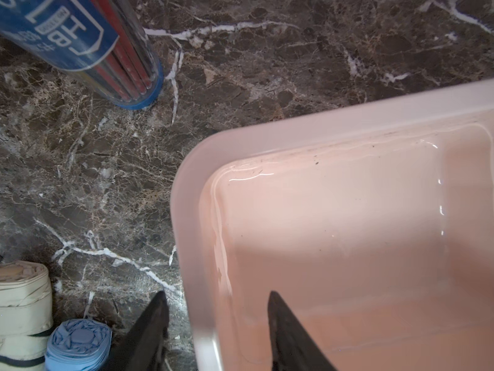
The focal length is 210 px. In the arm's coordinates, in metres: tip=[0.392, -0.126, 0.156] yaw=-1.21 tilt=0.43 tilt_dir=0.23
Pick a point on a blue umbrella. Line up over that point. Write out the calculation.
Blue umbrella: at (77, 349)
Spot straight below the gripper: (209, 227)
Gap right in the image ~ -0.133 m
Gap up in the image ~ -0.108 m
Image right, in the arm's axes = (cos(yaw), sin(yaw)) = (cos(-1.21), sin(-1.21)) = (0.353, -0.936)
Image up, in the arm's axes = (-sin(yaw), cos(yaw)) = (0.936, 0.353)
Move = gap right * image right + gap up * image up = -0.133 * (0.353, -0.936) + (-0.108) * (0.936, 0.353) = (-0.148, 0.086) m
New position = tip + move = (0.392, -0.126) + (-0.148, 0.086) = (0.244, -0.040) m
Length of the move = sqrt((-0.148)**2 + 0.086**2) = 0.171 m
Lined up already (within 0.02 m)? 0.171 >= 0.02, so no
